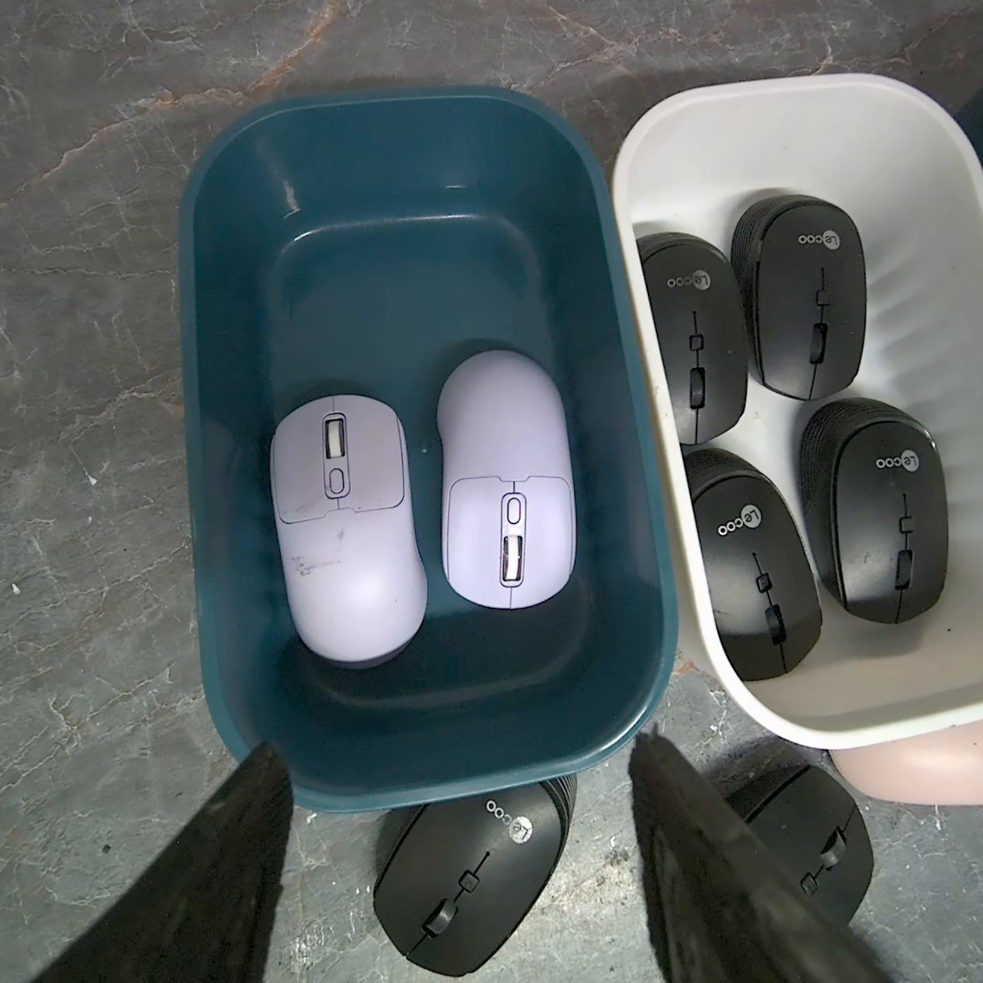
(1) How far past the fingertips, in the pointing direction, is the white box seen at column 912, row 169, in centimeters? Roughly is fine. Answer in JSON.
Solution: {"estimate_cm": 22}
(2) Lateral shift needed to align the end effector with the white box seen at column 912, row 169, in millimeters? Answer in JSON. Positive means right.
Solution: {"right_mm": 206}
